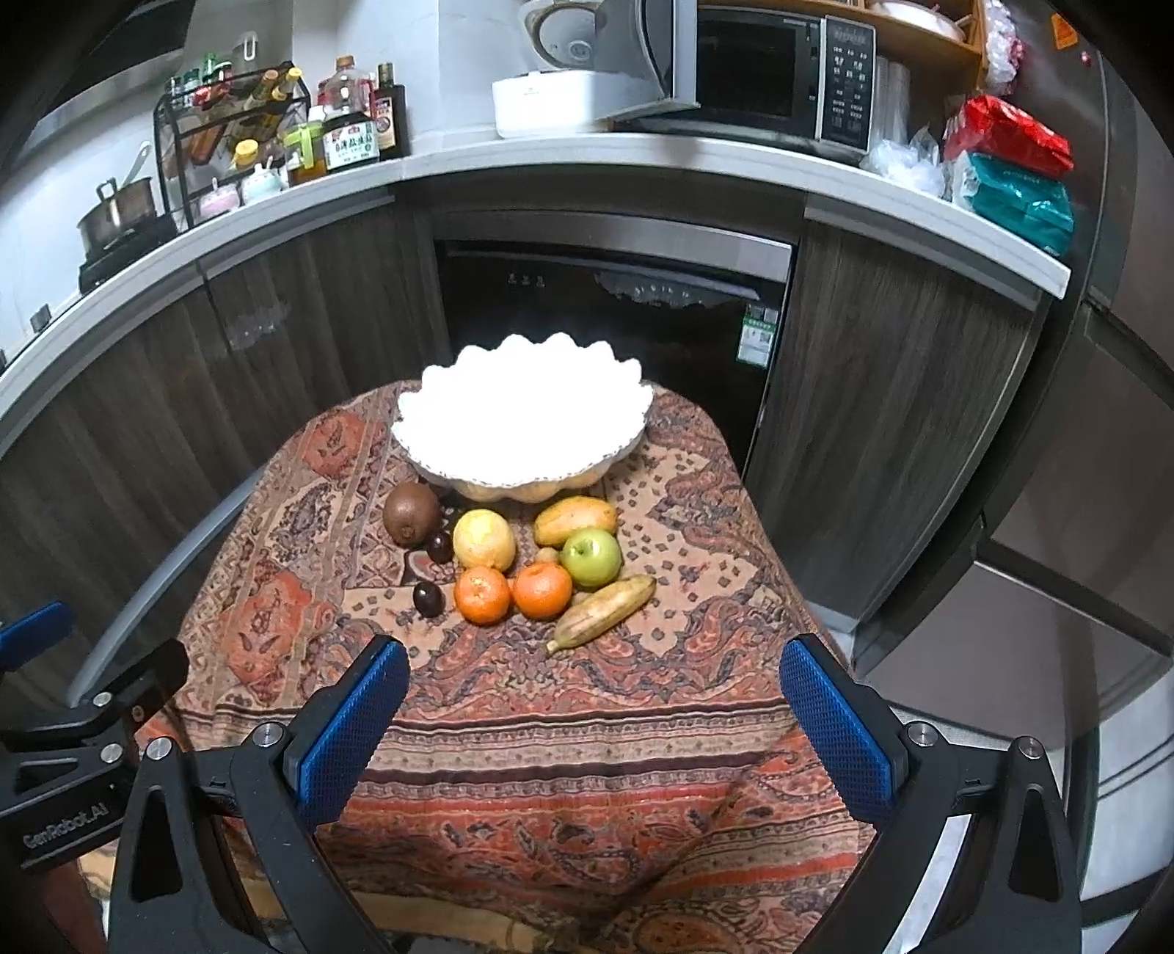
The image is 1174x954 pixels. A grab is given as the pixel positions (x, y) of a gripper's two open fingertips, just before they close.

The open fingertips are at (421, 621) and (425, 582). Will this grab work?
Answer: Yes

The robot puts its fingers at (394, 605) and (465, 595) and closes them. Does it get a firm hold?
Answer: No

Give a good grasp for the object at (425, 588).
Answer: [[426, 571], [432, 633]]

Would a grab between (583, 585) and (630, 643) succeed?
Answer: Yes

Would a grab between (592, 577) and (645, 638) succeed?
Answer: Yes

